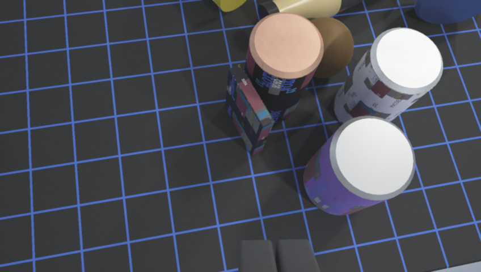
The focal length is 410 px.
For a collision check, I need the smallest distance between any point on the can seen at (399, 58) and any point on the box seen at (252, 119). ~0.095 metres
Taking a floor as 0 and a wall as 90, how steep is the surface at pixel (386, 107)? ~90°
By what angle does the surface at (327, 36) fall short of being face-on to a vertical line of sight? ~11°
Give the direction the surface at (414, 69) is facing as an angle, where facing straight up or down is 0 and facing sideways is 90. ~0°
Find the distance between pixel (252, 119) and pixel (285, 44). ~0.074 metres
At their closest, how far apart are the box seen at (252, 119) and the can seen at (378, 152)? ~0.051 metres
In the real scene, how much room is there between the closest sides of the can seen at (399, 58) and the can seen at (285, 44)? ~0.042 metres
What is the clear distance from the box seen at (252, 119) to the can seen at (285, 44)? ~0.006 metres
